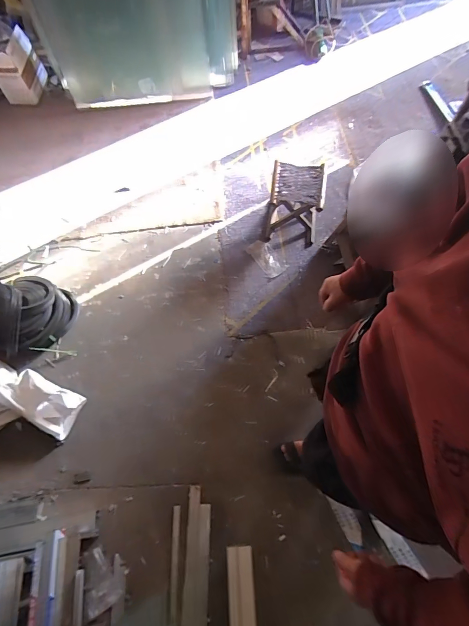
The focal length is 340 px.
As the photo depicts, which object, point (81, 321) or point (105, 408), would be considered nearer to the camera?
point (105, 408)

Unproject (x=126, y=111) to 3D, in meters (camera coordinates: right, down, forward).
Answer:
(-0.658, -1.231, 2.045)

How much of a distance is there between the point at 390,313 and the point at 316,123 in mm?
2001

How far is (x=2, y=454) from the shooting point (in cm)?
126.5

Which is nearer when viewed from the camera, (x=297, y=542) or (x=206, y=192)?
(x=297, y=542)

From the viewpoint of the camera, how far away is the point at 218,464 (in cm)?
124.5

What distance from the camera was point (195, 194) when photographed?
173.6 centimetres

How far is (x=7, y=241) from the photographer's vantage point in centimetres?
167.8

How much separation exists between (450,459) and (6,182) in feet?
7.925

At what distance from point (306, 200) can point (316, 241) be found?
0.820 feet

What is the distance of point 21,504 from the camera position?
1205 mm

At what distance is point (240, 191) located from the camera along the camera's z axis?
1766mm

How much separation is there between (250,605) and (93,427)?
0.809m

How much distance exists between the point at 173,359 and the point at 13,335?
631 mm

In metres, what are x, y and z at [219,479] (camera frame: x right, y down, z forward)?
(-0.054, 0.608, 1.222)

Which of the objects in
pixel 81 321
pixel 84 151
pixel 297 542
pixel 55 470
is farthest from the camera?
pixel 84 151

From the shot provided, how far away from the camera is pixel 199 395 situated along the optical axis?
1341 millimetres

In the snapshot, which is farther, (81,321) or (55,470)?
(81,321)

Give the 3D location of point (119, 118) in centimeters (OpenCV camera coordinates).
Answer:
(-69.0, -117.1, 201.5)

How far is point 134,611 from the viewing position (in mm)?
1052

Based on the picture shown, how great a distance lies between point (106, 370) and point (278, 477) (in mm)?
800

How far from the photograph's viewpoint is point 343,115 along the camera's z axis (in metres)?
2.007

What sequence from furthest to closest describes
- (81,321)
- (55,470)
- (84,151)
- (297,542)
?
(84,151) > (81,321) > (55,470) > (297,542)
